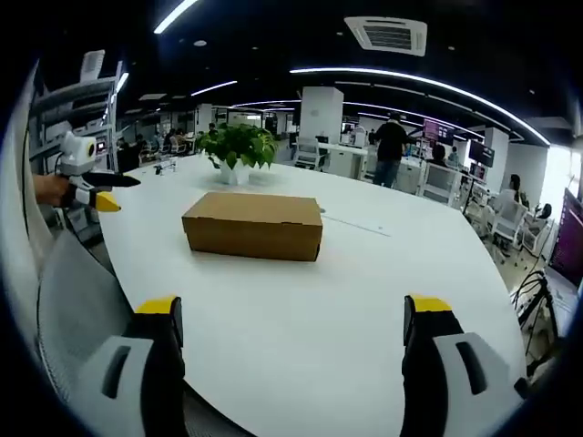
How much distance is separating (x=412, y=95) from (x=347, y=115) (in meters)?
2.383

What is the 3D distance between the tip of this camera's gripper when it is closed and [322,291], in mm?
221

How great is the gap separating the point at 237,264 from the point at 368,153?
3021mm

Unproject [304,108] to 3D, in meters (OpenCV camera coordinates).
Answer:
(0.390, -3.284, 5.278)

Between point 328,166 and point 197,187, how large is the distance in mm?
3060

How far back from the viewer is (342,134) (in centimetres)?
561.9

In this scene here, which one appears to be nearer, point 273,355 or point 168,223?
point 273,355

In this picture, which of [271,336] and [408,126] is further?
[408,126]

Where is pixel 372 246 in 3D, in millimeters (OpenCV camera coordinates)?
(211, 82, 473)

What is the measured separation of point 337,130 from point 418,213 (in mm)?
5480

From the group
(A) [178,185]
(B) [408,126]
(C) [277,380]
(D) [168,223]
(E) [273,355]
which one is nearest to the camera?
(C) [277,380]

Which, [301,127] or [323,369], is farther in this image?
[301,127]

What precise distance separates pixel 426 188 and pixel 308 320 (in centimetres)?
248.5

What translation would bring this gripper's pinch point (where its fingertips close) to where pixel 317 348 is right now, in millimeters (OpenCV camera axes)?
(25, 133, 95)

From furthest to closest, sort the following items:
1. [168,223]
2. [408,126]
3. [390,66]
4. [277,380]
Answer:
[408,126] > [390,66] > [168,223] > [277,380]

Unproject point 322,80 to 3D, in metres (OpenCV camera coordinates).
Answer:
(0.853, -3.834, 4.448)

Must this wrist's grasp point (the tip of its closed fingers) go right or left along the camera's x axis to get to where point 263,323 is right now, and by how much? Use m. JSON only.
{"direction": "left", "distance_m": 0.054}

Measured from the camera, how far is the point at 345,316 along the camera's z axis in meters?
0.276

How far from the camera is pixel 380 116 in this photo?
17.282 ft

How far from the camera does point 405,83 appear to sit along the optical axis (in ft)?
10.680

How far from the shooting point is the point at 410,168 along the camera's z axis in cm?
250.9

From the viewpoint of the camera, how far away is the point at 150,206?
1.986ft

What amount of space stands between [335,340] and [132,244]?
0.530m

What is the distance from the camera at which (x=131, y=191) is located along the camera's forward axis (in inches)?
29.74

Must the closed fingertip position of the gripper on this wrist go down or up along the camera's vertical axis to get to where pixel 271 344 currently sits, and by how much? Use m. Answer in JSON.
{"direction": "down", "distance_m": 0.127}

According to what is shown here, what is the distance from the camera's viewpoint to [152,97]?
13.830 feet

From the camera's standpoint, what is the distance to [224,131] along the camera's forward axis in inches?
27.84
